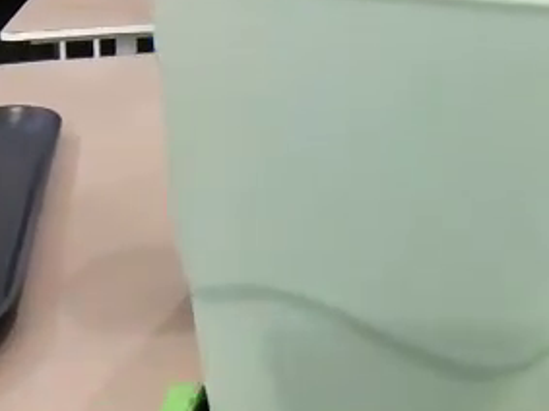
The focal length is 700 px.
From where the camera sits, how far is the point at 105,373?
0.266 metres

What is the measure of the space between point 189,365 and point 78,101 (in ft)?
1.299

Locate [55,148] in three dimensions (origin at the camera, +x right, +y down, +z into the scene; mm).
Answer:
(-148, -37, 457)

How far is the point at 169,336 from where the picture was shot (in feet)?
0.947

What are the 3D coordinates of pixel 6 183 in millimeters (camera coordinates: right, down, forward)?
(-172, -14, 429)

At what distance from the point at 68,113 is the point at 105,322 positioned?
32.3cm

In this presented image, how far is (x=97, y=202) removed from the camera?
0.410 meters

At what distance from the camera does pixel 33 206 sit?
371 millimetres

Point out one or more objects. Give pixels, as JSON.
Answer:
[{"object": "tumbler", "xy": [412, 229]}]

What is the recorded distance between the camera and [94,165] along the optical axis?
46.3 cm

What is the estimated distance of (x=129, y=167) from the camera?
1.519 ft

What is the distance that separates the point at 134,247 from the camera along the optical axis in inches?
14.13

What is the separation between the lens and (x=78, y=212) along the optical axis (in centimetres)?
40.0
